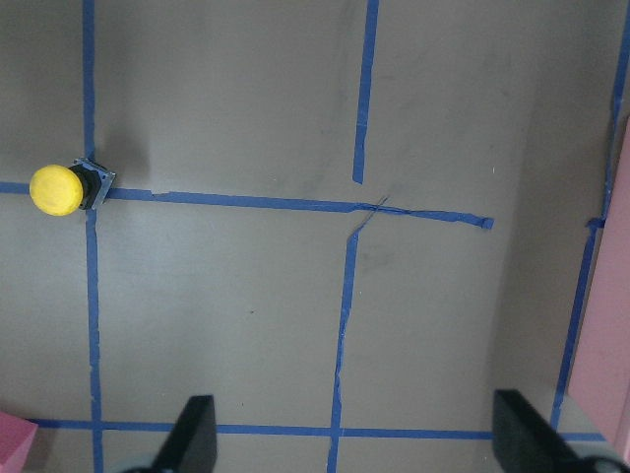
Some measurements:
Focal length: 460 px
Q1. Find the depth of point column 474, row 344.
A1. 46.5 cm, roughly.

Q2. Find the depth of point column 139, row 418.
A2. 46.2 cm, roughly.

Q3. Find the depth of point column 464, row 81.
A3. 41.1 cm, roughly.

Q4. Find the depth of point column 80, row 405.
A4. 45.6 cm, roughly.

